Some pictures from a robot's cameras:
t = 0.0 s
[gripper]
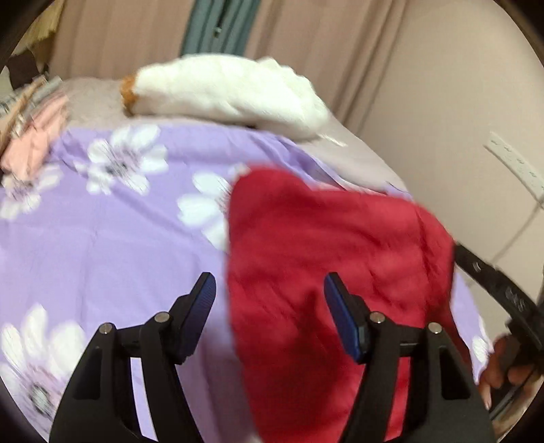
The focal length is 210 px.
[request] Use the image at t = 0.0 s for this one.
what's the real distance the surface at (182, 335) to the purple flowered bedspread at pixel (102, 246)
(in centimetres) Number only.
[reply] 27.5
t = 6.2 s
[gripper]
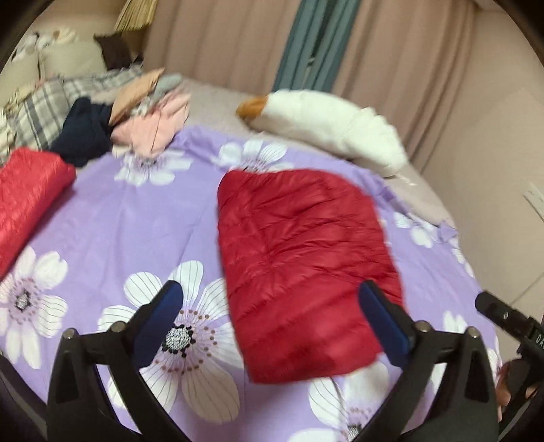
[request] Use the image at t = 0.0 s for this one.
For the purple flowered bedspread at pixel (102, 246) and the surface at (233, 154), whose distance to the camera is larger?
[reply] surface at (233, 154)
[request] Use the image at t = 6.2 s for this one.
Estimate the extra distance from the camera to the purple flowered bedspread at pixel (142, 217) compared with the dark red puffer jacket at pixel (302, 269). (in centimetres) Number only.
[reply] 11.4
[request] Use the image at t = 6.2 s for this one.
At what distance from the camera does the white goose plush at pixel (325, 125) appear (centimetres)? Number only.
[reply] 57.5
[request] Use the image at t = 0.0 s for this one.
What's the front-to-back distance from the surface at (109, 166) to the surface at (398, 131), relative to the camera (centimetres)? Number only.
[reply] 65.6
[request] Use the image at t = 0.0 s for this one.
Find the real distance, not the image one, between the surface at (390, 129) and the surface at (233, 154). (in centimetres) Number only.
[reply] 111.5
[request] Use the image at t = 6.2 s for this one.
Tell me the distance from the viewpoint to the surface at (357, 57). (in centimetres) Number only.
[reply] 89.0
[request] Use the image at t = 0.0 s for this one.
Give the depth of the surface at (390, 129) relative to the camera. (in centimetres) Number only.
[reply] 105.8
